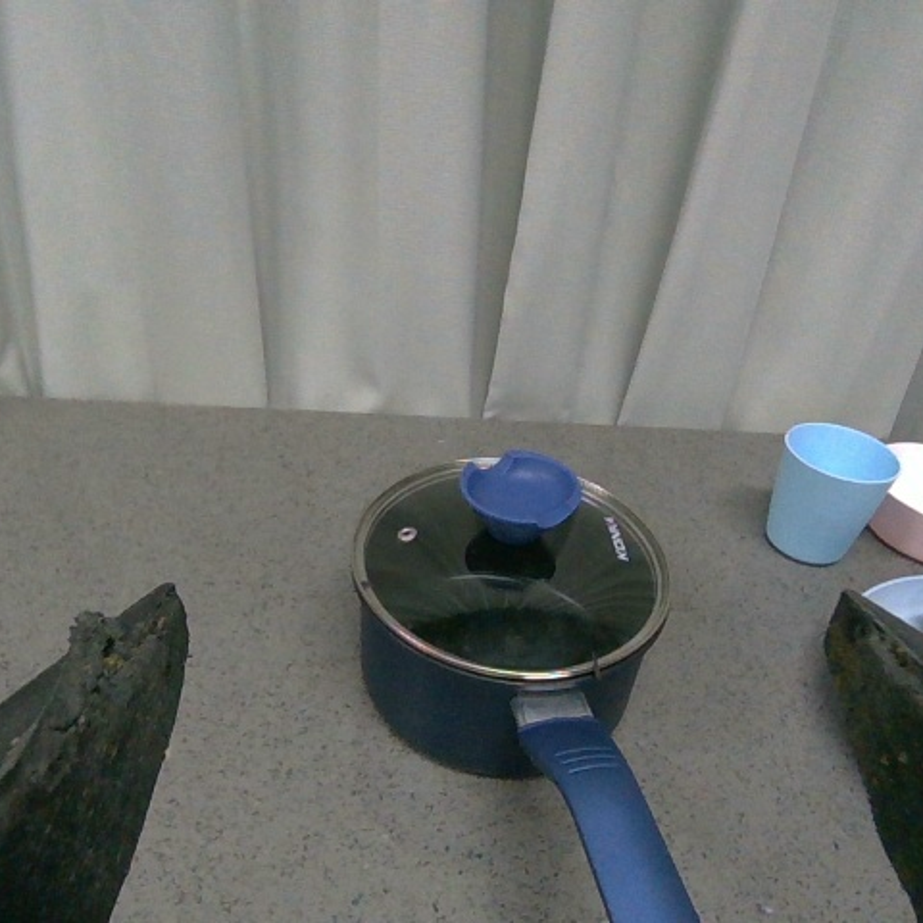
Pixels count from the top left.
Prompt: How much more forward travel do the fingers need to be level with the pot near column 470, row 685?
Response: 174 mm

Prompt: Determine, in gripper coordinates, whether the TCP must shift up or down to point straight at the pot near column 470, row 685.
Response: down

